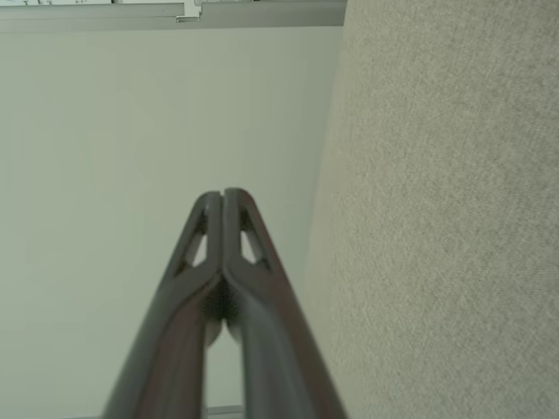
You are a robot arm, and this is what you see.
**Question:** Between pixel (526, 82) and pixel (28, 35), which is further from where the shot was taken? Answer in a sentence.
**Answer:** Of pixel (28, 35) and pixel (526, 82), the camera is farther from pixel (28, 35).

**Question:** What is the distance between the camera and pixel (191, 90)? Answer in a sentence.
**Answer:** The depth of pixel (191, 90) is 26 in.

**Question:** Looking at this photo, is pixel (404, 78) farther from the camera than pixel (475, 327)?
**Answer:** yes

**Question:** Find which of pixel (507, 378) and pixel (413, 288) lies farther from the camera. Answer in a sentence.
**Answer:** Out of pixel (507, 378) and pixel (413, 288), the one further from the camera is pixel (413, 288).

**Question:** Straight-line distance, pixel (475, 327) to pixel (413, 288)? Answer in a sentence.
**Answer:** From pixel (475, 327) to pixel (413, 288) it is 2 in.

